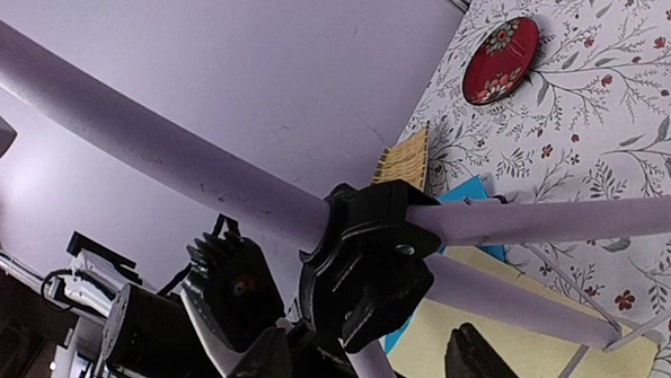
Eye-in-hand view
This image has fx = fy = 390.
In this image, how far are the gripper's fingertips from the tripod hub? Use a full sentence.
The distance separating the tripod hub from the fingertips is 2.6 cm.
